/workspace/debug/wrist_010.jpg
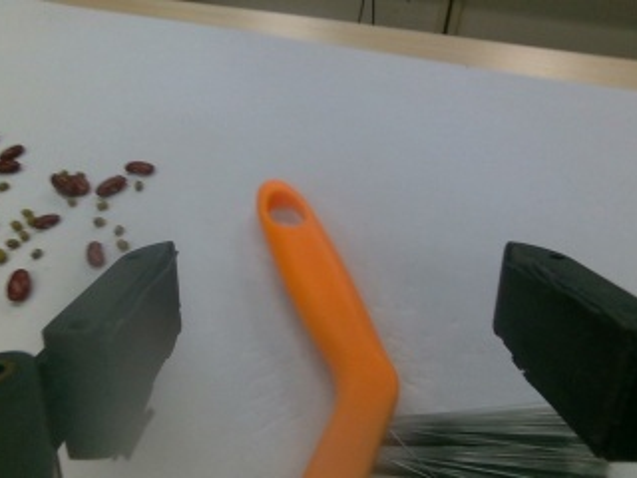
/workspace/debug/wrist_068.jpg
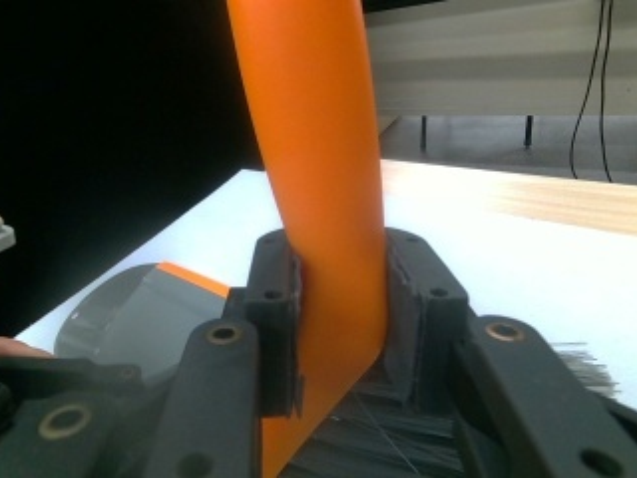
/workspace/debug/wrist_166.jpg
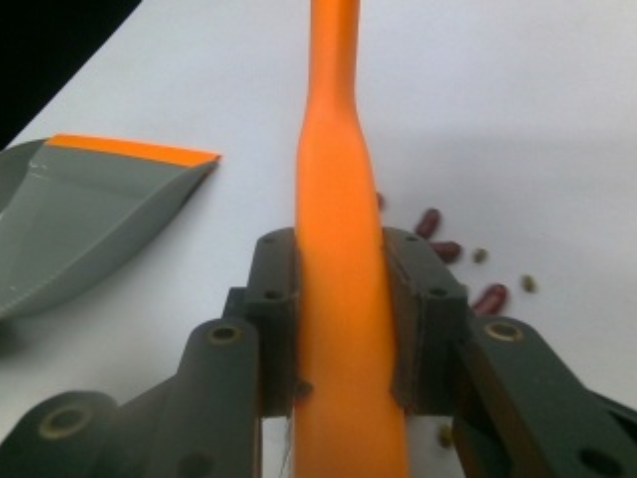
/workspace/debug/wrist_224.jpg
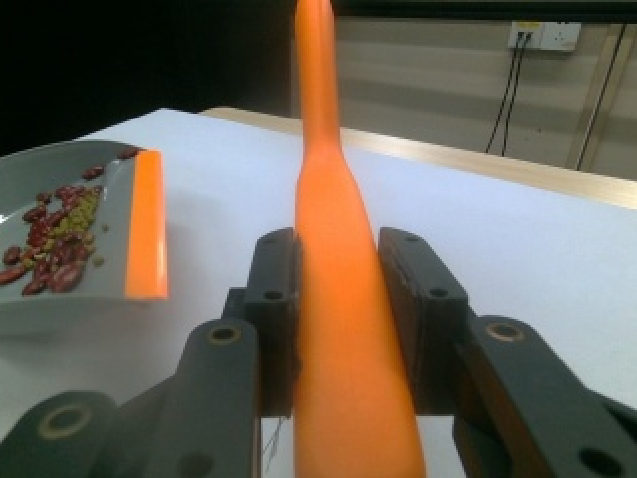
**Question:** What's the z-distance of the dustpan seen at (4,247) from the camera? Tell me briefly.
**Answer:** About 253 mm.

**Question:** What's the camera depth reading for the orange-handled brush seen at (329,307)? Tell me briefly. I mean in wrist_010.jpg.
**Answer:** About 158 mm from the camera.

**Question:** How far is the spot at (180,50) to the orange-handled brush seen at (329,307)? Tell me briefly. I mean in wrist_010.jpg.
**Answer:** Roughly 269 mm in a straight line.

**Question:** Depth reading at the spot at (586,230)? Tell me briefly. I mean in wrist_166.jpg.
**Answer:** Around 152 mm.

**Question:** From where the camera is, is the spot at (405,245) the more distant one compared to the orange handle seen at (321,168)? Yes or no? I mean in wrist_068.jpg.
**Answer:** Yes

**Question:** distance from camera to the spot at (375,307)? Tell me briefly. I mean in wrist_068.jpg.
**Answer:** Maybe 92 mm.

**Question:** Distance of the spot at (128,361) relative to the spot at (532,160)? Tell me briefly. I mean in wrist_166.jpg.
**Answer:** ~190 mm

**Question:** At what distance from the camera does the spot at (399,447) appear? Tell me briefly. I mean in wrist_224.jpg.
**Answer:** Estimated at 70 mm.

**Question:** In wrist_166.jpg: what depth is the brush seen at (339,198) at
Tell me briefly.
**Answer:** The brush seen at (339,198) sits about 93 mm away.

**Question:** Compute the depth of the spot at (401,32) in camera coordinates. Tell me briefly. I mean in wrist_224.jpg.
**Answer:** The depth is 1377 mm.

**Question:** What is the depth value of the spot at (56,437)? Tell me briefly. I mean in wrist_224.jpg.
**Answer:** About 52 mm.

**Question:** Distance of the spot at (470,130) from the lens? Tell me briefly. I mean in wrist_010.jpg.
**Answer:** Looks like 254 mm.

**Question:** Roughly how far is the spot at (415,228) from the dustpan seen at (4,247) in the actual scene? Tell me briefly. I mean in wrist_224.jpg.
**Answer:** The distance is about 267 mm.

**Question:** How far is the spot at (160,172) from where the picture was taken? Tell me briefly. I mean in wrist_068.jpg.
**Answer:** 1018 mm or so.

